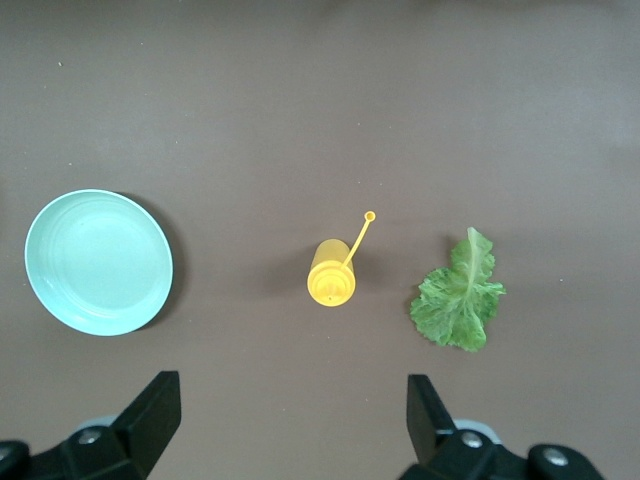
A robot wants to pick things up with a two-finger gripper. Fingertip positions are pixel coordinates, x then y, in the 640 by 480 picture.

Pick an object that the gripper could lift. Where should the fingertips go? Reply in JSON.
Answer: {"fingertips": [[326, 244], [362, 293]]}

